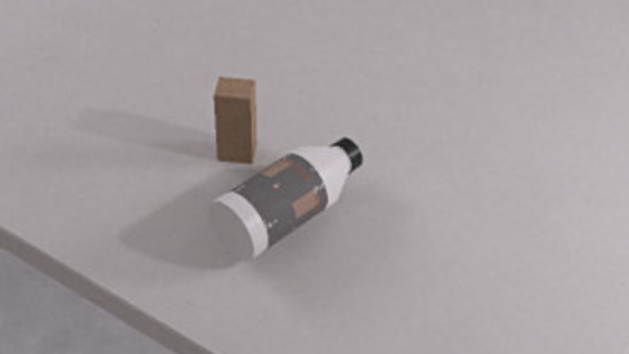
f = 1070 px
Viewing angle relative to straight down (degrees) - 46°
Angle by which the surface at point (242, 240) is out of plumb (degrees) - 1°
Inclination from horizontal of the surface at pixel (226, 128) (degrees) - 90°
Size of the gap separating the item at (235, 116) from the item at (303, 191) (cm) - 4 cm
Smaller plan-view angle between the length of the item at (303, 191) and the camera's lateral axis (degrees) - 44°
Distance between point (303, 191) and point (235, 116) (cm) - 10 cm
